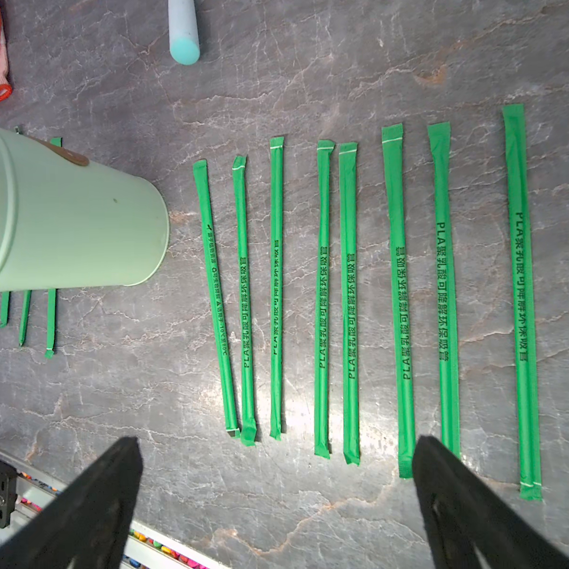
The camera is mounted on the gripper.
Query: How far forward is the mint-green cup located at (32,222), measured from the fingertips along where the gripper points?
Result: The remaining forward travel before the fingers are even with the mint-green cup located at (32,222) is 12.6 cm.
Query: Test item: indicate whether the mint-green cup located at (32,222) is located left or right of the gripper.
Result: To grasp the mint-green cup located at (32,222), the jaws have to slide left.
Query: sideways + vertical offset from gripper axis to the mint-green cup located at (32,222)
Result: To line the gripper up with the mint-green cup located at (32,222) in its own frame, it should move 15.1 cm left and 2.8 cm up.
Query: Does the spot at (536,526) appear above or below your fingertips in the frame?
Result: In the frame, the spot at (536,526) is below the fingertips.
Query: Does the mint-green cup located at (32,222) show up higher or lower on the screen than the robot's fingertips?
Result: The mint-green cup located at (32,222) is higher in the 2D image.
